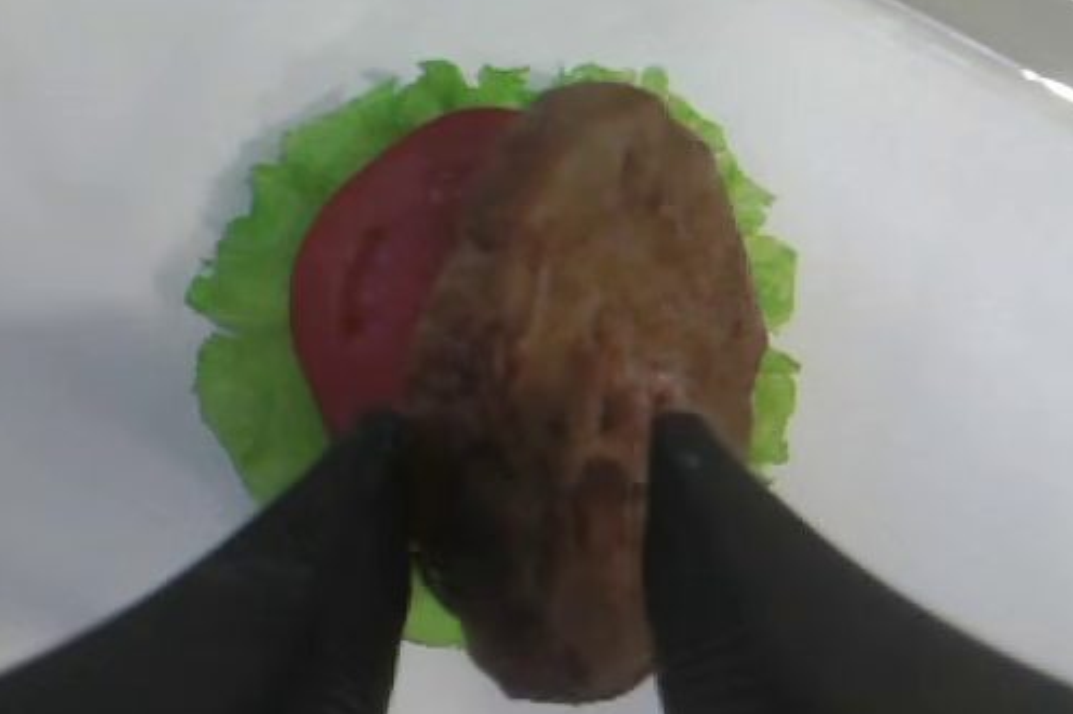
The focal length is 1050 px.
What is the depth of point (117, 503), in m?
0.231
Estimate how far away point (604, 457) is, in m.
0.127
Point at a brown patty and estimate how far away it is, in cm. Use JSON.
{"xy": [589, 310], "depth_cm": 12.8}
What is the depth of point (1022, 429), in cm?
23.9
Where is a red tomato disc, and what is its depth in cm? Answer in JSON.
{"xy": [368, 260], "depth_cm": 20.3}
